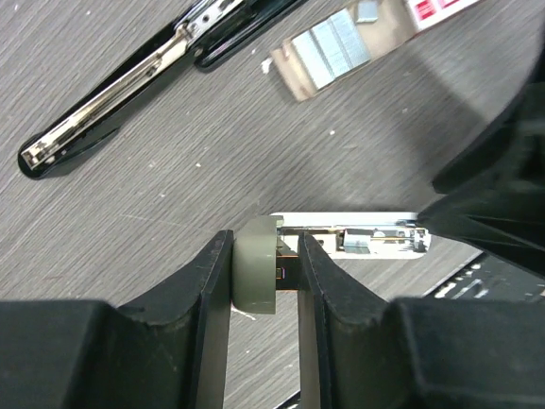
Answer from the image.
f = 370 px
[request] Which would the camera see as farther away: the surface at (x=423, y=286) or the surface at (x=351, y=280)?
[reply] The surface at (x=423, y=286)
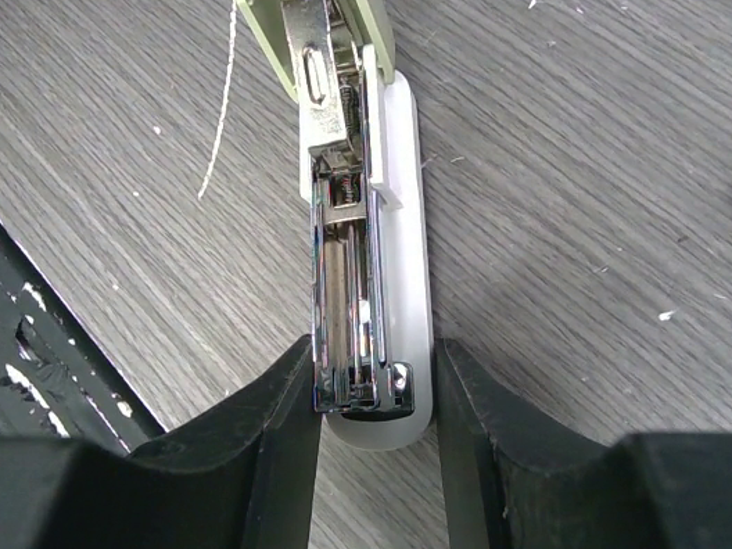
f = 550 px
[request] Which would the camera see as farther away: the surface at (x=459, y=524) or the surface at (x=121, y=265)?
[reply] The surface at (x=121, y=265)
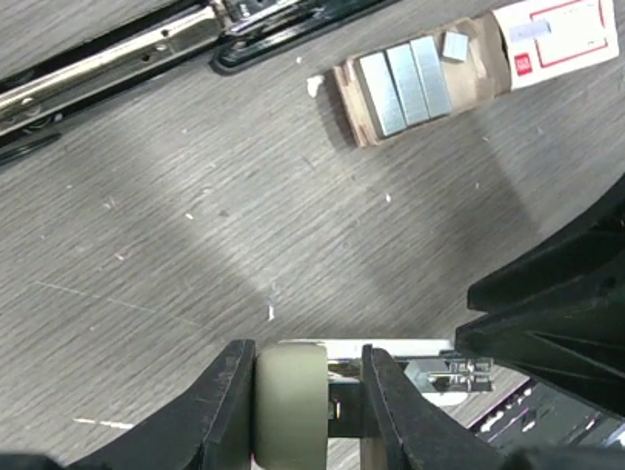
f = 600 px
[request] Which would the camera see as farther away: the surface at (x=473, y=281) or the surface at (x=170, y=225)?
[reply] The surface at (x=473, y=281)
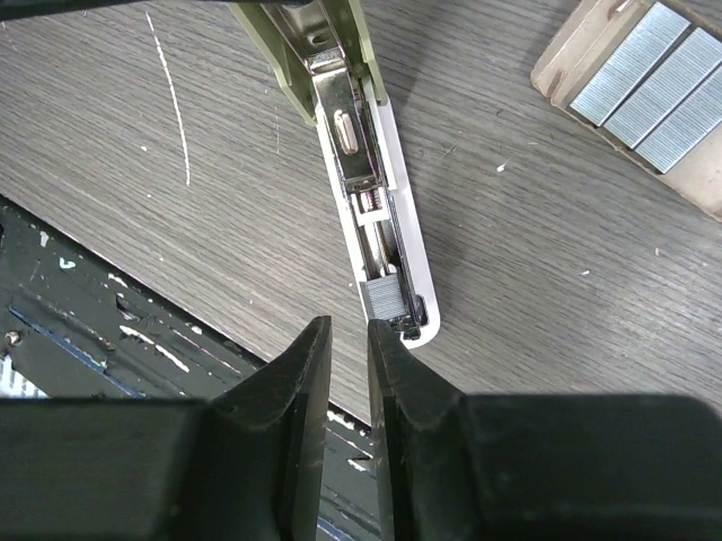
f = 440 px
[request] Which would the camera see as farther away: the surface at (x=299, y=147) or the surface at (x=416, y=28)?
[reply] The surface at (x=299, y=147)
